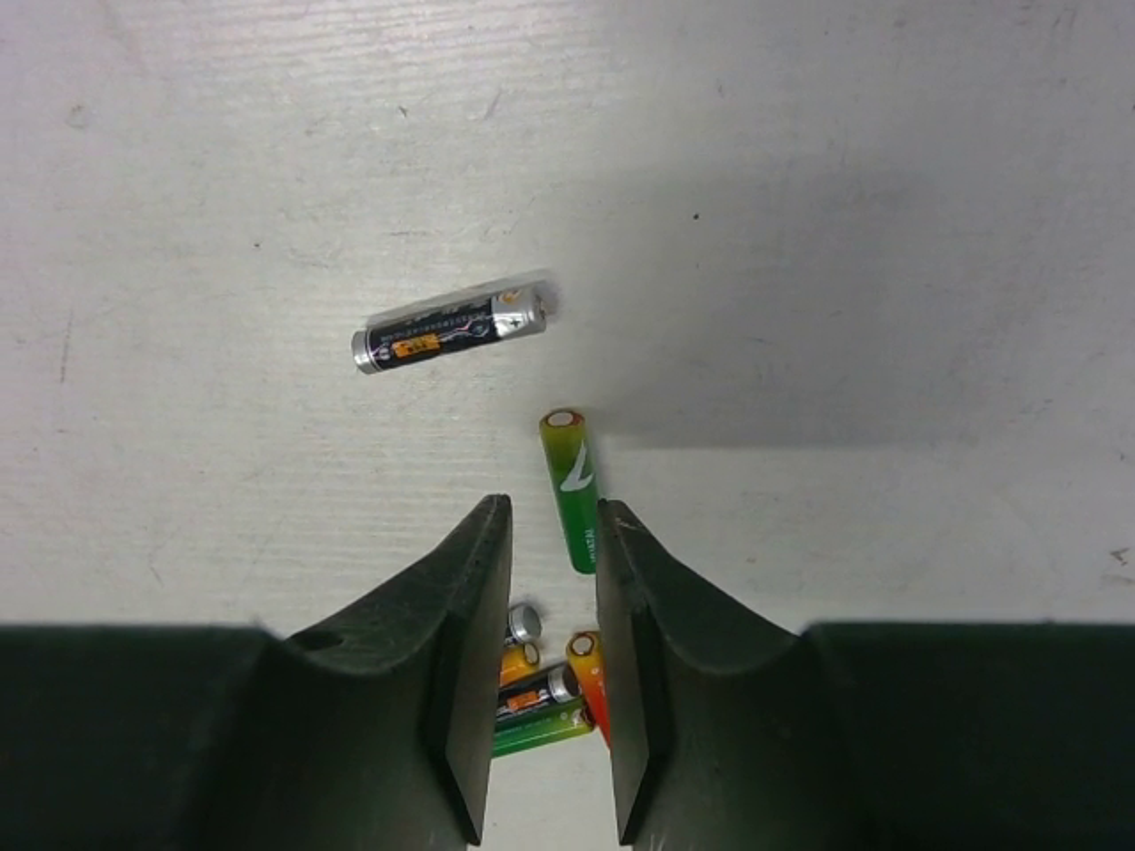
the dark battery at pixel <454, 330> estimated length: 4 centimetres
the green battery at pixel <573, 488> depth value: 16 centimetres
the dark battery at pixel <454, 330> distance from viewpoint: 15 centimetres
